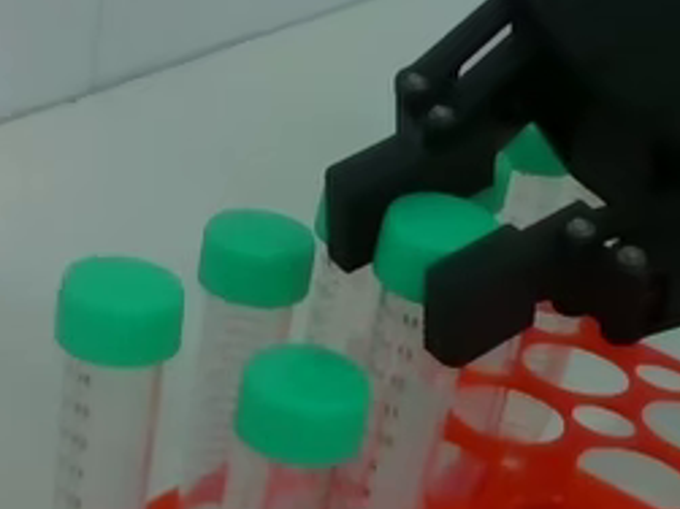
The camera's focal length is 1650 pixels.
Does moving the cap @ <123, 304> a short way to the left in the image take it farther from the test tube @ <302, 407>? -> Yes
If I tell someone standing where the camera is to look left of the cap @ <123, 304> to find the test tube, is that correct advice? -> No
